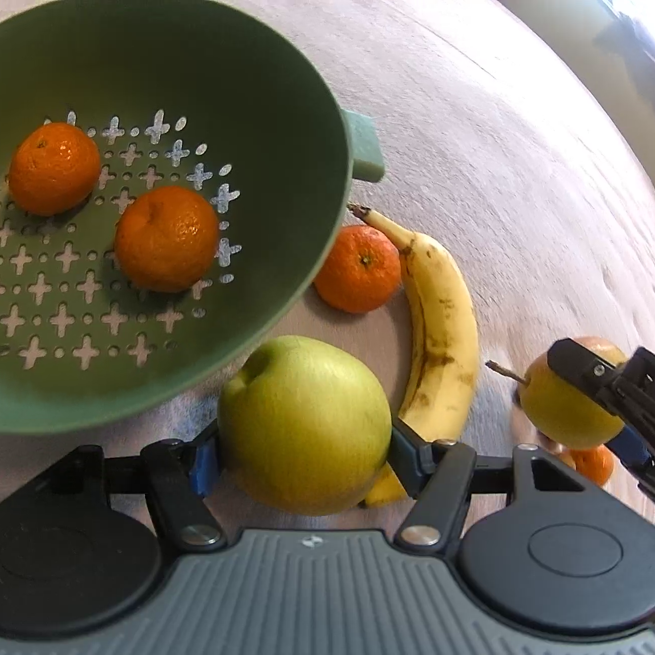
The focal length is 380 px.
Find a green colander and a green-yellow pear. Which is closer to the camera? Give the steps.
Green colander: pixel (27, 330), depth ≈ 13.6 cm
Green-yellow pear: pixel (305, 412), depth ≈ 11.3 cm
Comparison: 11.3 < 13.6
Closer to the camera: green-yellow pear
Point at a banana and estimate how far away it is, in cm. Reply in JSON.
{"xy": [445, 362], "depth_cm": 18.6}
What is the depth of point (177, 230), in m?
0.14
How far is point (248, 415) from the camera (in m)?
0.12
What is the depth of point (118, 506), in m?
0.13
